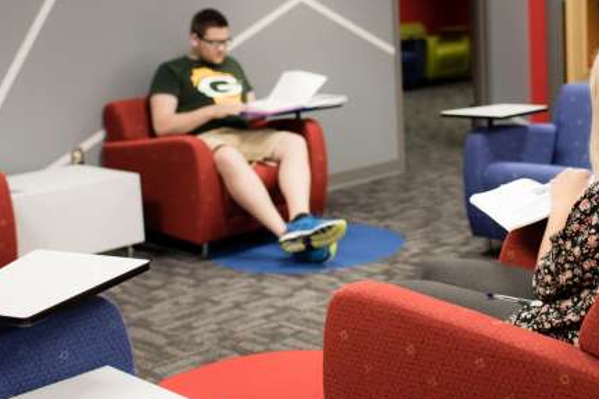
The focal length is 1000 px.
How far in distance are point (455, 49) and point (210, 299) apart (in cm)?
796

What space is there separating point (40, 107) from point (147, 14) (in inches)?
29.8

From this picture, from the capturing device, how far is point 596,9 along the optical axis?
7.59 m

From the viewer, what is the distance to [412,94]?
10.8 meters

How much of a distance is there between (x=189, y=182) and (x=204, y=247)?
322mm

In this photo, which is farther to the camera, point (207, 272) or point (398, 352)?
point (207, 272)

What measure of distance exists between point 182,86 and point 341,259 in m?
1.23

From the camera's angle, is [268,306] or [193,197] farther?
[193,197]

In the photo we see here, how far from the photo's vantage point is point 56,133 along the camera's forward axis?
16.5ft

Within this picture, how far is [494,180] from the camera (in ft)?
13.6

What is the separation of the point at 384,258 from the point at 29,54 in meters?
1.96

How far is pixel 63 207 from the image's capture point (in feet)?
14.7

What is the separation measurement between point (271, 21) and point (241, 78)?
704 mm

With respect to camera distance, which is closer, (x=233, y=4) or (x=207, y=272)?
(x=207, y=272)

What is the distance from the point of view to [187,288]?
431cm

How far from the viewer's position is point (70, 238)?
457cm

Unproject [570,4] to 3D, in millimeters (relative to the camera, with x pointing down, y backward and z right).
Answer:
(-1465, -7334, 2038)

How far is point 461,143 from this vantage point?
759cm

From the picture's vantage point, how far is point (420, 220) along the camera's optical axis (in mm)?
5220

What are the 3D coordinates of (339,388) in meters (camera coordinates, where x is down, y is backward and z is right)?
(0.42, -2.24, 0.09)

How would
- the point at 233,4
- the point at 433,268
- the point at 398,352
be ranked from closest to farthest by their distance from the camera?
the point at 398,352 → the point at 433,268 → the point at 233,4

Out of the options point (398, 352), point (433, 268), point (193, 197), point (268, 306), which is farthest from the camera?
point (193, 197)

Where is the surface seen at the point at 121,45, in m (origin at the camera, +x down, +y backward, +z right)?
(-0.79, -5.18, -0.91)
